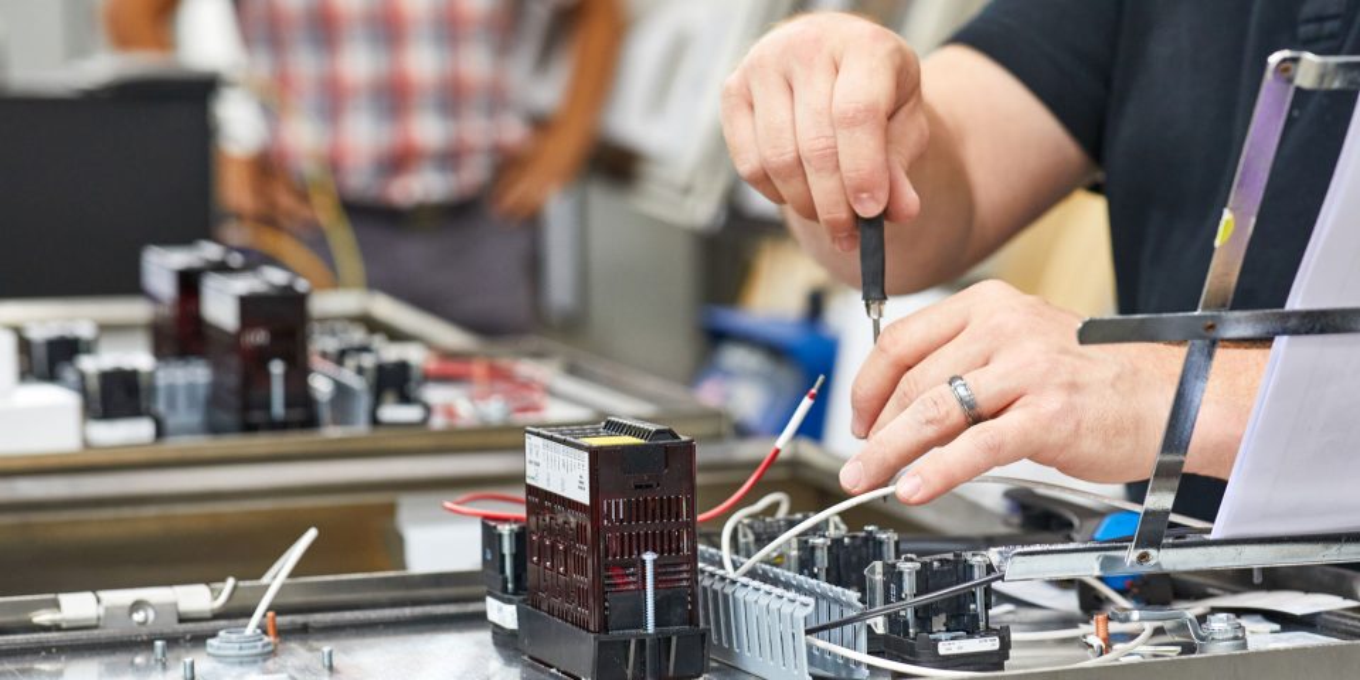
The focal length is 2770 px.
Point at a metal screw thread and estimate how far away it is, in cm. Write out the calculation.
Pixel: (649, 591)
Opposite edges: (649, 550), (649, 632)
Size in pixels = 632 - 550 = 82 px
Real size ≈ 3.6 cm
Depth = focal length · real size / size in pixels = 2770 · 3.6 / 82 = 121.6 cm
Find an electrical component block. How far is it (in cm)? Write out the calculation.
Pixel: (257, 350)
Opposite edges: (250, 271), (264, 429)
Size in pixels = √((264 - 250)² + (429 - 271)²) = 159 px
Real size ≈ 11.3 cm
Depth = focal length · real size / size in pixels = 2770 · 11.3 / 159 = 196.9 cm
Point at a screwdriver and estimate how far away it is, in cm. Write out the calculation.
Pixel: (873, 269)
Opposite edges: (870, 217), (876, 343)
Size in pixels = √((876 - 870)² + (343 - 217)²) = 126 px
Real size ≈ 6.3 cm
Depth = focal length · real size / size in pixels = 2770 · 6.3 / 126 = 138.5 cm
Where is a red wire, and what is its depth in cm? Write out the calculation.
Pixel: (743, 489)
Opposite edges: (699, 520), (778, 452)
Size in pixels = √((778 - 699)² + (520 - 452)²) = 104 px
Real size ≈ 5.3 cm
Depth = focal length · real size / size in pixels = 2770 · 5.3 / 104 = 141.2 cm
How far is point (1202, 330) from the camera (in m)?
1.154
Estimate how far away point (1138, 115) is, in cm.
177.1
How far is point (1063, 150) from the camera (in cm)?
182.8
